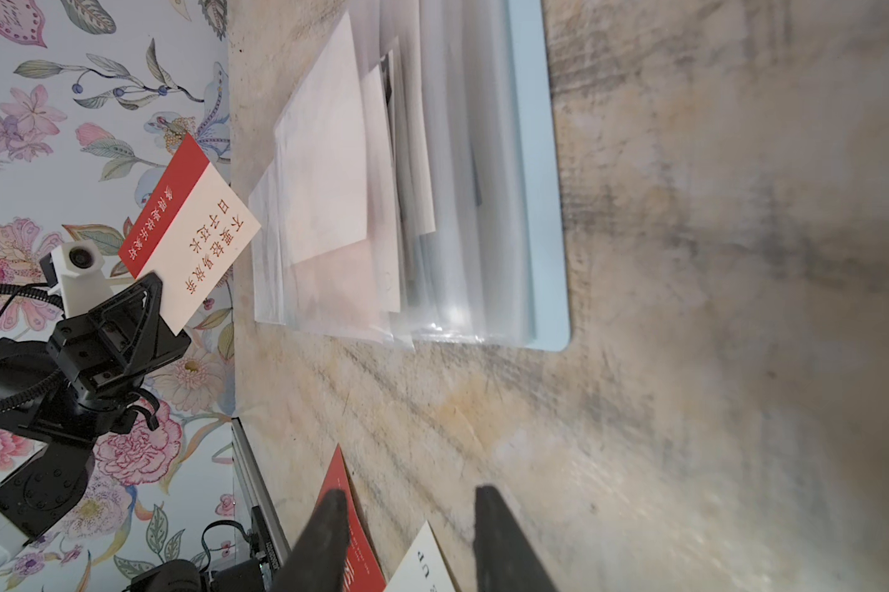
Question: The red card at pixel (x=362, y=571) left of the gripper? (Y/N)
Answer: Y

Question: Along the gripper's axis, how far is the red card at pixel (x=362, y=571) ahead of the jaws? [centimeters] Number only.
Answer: 10.7

